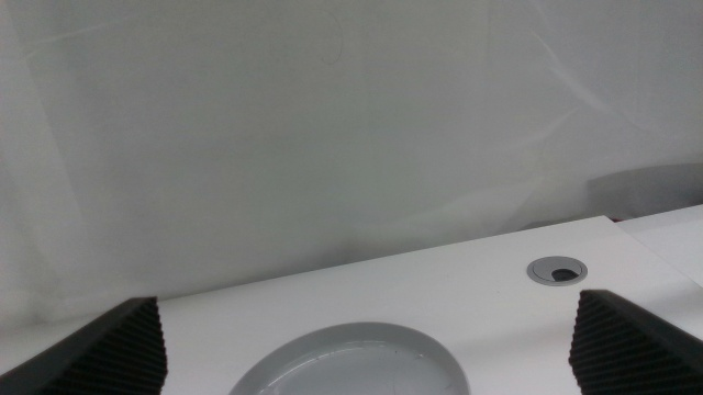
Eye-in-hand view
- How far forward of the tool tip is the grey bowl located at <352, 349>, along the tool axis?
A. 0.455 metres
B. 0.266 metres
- B. 0.266 metres
